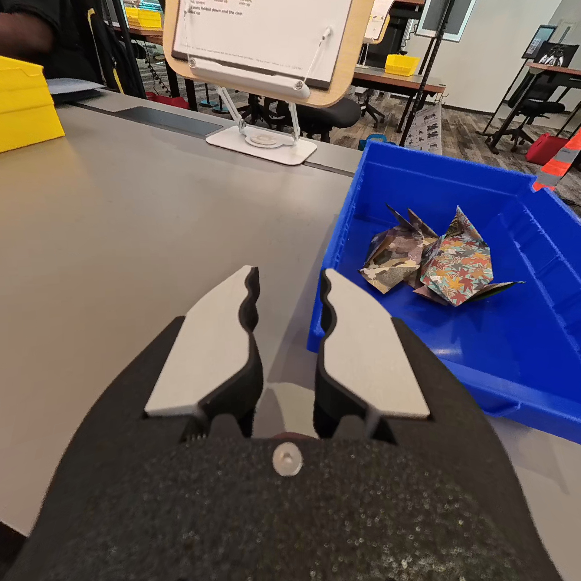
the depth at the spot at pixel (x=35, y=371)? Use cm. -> Around 18 cm.
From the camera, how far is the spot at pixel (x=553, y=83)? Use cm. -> Around 282 cm.
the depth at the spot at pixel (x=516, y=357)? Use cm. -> Around 24 cm.
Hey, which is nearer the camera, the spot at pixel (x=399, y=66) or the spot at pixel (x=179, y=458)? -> The spot at pixel (x=179, y=458).
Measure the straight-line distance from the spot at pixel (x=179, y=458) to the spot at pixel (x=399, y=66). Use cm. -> Around 271 cm.
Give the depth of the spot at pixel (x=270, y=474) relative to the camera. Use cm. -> Around 5 cm.
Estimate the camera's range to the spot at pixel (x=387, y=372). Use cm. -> Around 7 cm.
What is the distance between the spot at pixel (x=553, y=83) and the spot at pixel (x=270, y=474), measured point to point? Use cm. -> Around 479 cm.
